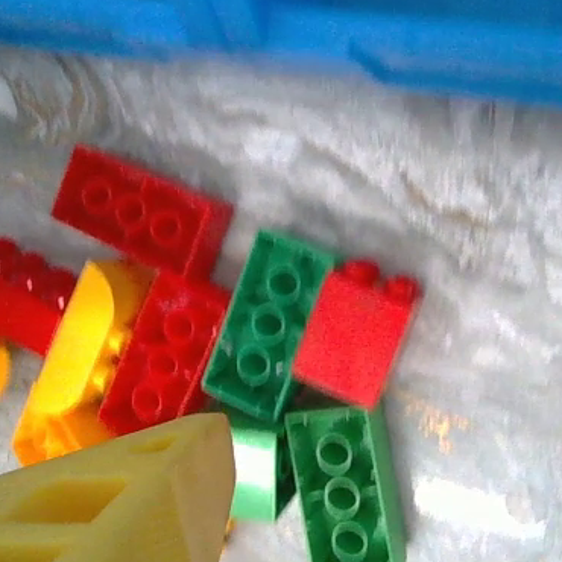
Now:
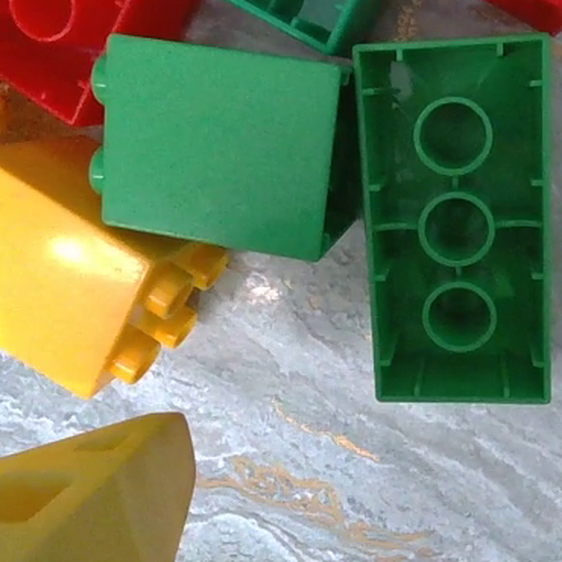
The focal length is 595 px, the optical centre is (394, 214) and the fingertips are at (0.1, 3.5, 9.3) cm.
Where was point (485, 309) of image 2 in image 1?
[361, 539]
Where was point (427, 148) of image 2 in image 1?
[324, 459]
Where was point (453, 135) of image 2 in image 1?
[335, 452]
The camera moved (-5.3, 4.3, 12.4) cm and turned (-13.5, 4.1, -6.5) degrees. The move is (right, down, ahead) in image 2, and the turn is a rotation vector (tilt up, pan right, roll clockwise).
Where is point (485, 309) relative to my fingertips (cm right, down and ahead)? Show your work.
Same point in image 1: (361, 539)
Lens distortion: small
Without the rotation = (361, 539) rotated by (13.5, -4.1, 6.5) degrees = (297, 370)
Disparity in x = 297 - 485 = -188 px
Pixels from centre = 297 - 394 = -97 px
Depth = (focal length * move right - pixels from centre * move ahead) / disparity = (595 * (-5.3) - (-97) * 12.4) / (-188) = (-3153.5 - (-1202.8)) / (-188) = -1950.7 / (-188) = 10.4 cm
Right of the camera = (x - centre x) * depth / focal length = (485 - 394) * 10.4 / 595 = 1.6 cm
Down from the camera = (y - centre y) * depth / focal length = (309 - 214) * 10.4 / 595 = 1.7 cm
From the fingertips = (right, down, depth) - fingertips = (1.6, 1.7, 10.4) - (0.1, 3.5, 9.3) = (1.5, -1.8, 1.1) cm
Between the fingers? no
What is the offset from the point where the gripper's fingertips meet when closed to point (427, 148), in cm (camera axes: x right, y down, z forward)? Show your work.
Same point in image 1: (324, 459)
Lens distortion: small
Without the rotation = (324, 459) rotated by (13.5, -4.1, 6.5) degrees = (268, 298)
Disparity in x = 268 - 427 = -159 px
Pixels from centre = 268 - 394 = -126 px
Depth = (focal length * move right - pixels from centre * move ahead) / disparity = (595 * (-5.3) - (-126) * 12.4) / (-159) = (-3153.5 - (-1562.4)) / (-159) = -1591.1 / (-159) = 10.0 cm
Right of the camera = (x - centre x) * depth / focal length = (427 - 394) * 10.0 / 595 = 0.6 cm
Down from the camera = (y - centre y) * depth / focal length = (148 - 214) * 10.0 / 595 = -1.1 cm
From the fingertips = (right, down, depth) - fingertips = (0.6, -1.1, 10.0) - (0.1, 3.5, 9.3) = (0.5, -4.6, 0.7) cm
Between the fingers? no
